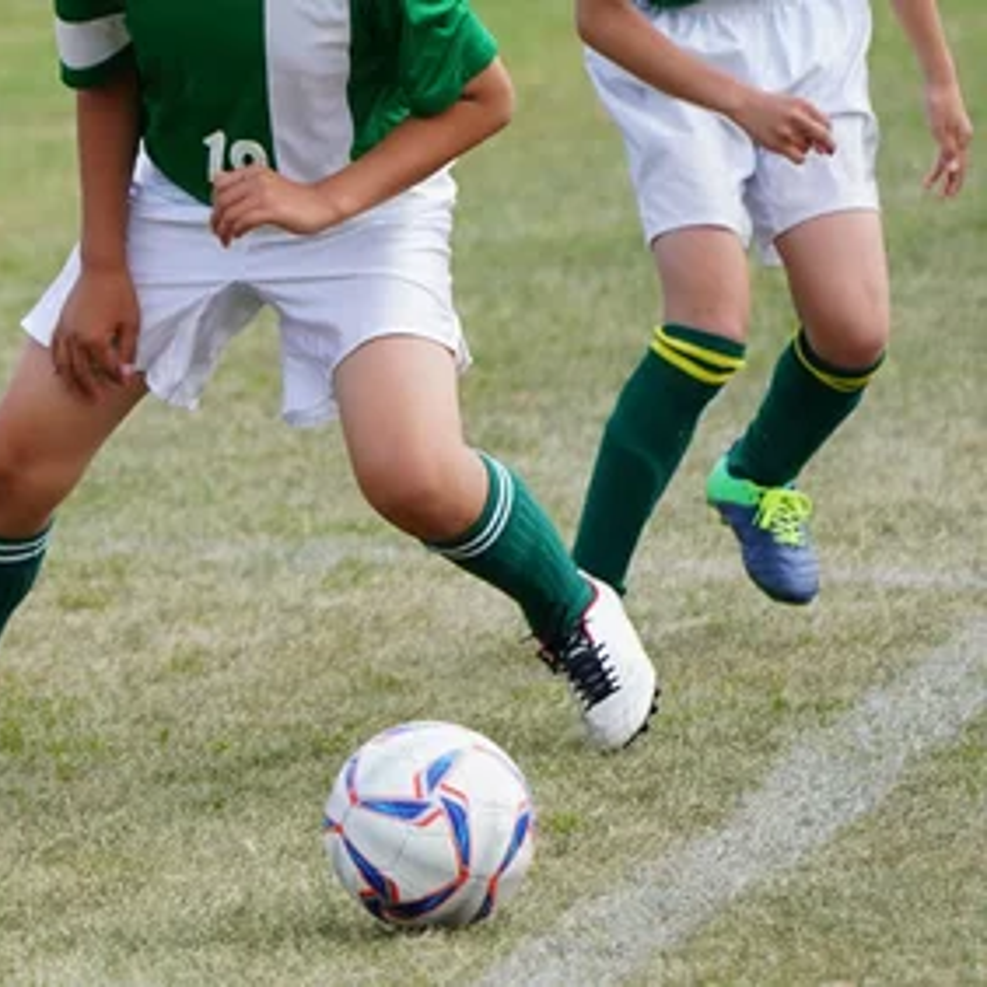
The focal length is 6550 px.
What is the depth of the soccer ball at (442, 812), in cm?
896.9
